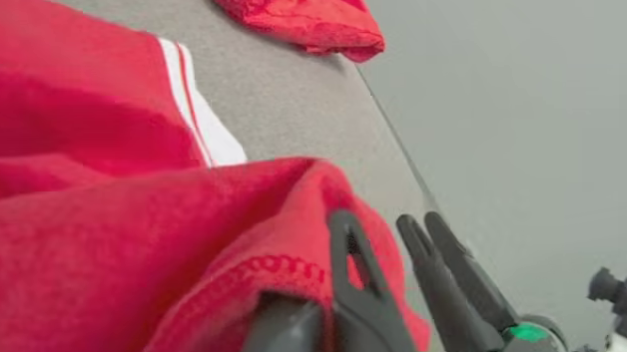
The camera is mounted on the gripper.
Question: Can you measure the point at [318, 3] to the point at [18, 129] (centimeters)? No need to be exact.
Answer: approx 33 centimeters

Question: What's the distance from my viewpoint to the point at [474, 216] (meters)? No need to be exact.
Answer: The depth is 1.16 meters.

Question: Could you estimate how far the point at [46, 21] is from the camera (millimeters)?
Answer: Estimated at 173 millimeters.

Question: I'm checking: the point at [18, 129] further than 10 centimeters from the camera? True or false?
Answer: true

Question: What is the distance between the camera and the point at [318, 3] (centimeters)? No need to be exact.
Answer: That's 44 centimeters.

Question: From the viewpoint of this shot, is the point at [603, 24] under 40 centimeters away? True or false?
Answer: false

